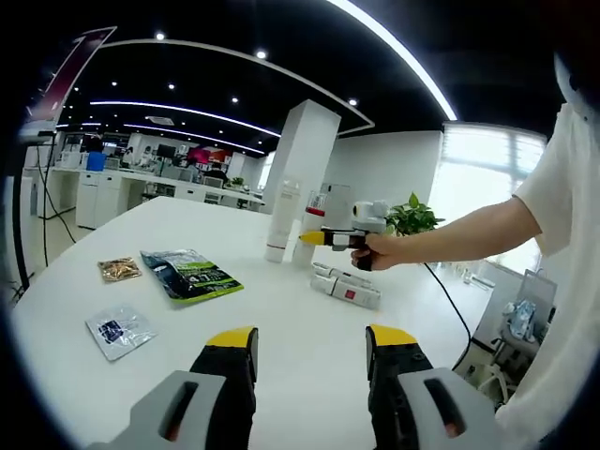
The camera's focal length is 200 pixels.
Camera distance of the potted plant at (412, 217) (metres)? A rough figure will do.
1.00
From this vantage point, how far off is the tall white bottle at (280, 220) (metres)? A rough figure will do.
0.40
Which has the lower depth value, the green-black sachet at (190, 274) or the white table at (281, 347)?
white table
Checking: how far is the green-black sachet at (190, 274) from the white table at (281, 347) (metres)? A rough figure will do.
0.16
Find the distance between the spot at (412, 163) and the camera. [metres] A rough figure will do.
2.50
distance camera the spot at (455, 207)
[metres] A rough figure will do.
1.96
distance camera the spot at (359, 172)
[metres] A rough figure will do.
3.37
